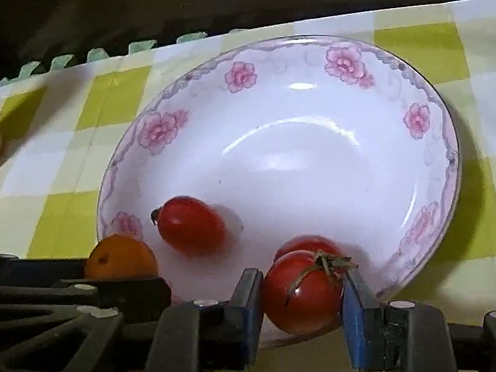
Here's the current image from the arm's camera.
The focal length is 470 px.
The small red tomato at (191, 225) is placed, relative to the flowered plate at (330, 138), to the left in this shot.
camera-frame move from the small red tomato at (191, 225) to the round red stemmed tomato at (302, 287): 5.2 cm right, 0.8 cm down and 8.4 cm back
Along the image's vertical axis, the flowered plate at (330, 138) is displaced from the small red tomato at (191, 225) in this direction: up.
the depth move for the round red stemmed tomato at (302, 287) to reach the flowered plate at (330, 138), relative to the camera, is farther
